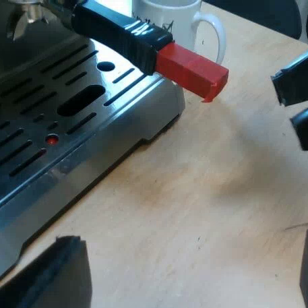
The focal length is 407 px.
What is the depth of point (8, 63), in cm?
38.7
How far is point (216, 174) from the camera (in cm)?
41.9
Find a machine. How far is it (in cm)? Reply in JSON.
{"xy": [63, 135], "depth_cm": 35.0}
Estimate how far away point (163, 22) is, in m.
0.457
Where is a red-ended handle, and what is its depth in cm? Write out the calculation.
Position in the image: (188, 67)
Opposite edges: (158, 51), (222, 89)
Size in pixels = sqrt((222 - 158)^2 + (89 - 51)^2) = 74 px
Actual size: about 4.9 cm
Depth = focal length * actual size / size in pixels = 407 * 4.9 / 74 = 27.0 cm
